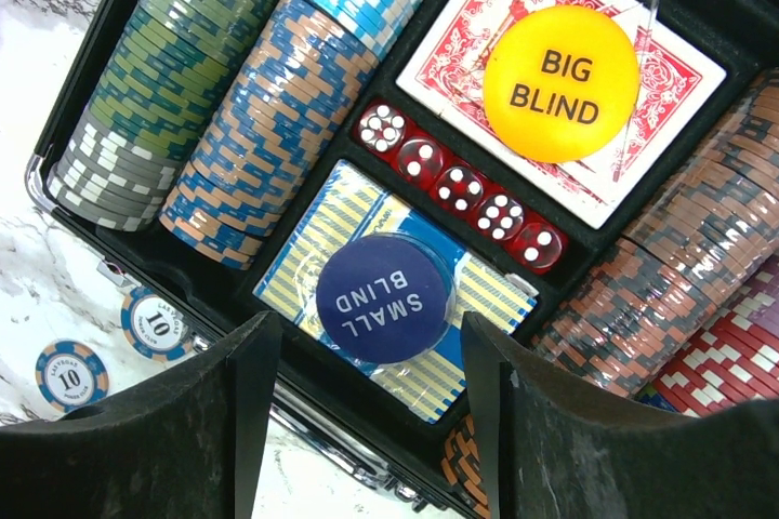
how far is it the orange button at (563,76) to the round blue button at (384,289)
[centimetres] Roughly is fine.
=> The real-world distance between the orange button at (563,76) and the round blue button at (384,289) is approximately 9 cm.
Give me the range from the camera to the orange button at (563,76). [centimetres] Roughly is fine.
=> The orange button at (563,76) appears at a camera distance of 15 cm.
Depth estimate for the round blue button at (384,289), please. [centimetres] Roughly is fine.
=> The round blue button at (384,289) lies at roughly 17 cm from the camera.
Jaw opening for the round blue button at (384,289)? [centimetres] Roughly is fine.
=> The round blue button at (384,289) has a width of 5 cm.
